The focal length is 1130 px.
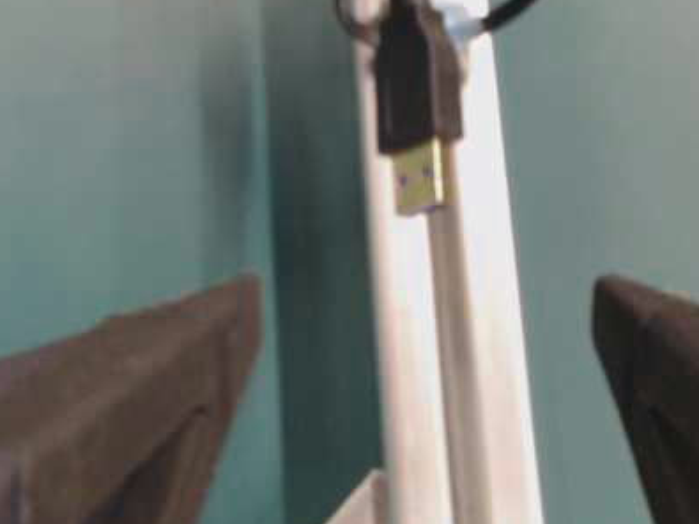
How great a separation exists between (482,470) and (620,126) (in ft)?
0.311

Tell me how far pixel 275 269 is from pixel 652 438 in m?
0.136

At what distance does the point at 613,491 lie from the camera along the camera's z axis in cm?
24.6

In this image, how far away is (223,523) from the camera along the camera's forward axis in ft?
0.797

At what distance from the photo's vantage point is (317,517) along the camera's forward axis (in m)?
0.244

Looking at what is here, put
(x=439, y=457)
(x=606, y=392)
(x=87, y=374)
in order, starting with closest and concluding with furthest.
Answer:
(x=87, y=374) < (x=439, y=457) < (x=606, y=392)

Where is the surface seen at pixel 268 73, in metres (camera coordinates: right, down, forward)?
(-0.019, -0.045, 0.270)

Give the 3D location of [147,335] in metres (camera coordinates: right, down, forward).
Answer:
(-0.021, 0.008, 0.118)

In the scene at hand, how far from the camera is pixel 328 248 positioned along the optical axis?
0.850 feet

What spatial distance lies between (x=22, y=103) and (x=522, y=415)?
137 millimetres

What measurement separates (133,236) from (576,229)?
10.2 cm

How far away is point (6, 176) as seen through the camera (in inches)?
10.30

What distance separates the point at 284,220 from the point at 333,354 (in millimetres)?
33

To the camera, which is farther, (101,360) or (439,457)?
(439,457)

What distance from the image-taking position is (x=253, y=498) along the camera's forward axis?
0.244m

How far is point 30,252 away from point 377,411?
8.6 centimetres

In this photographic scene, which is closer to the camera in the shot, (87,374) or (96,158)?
(87,374)

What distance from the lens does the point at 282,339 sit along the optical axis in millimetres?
253

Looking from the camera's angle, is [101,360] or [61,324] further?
[61,324]

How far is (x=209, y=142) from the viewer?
0.870 ft

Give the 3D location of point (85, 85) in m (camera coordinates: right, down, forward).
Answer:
(-0.062, -0.042, 0.268)

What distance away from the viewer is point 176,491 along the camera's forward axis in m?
0.129

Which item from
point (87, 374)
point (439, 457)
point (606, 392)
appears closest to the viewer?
point (87, 374)
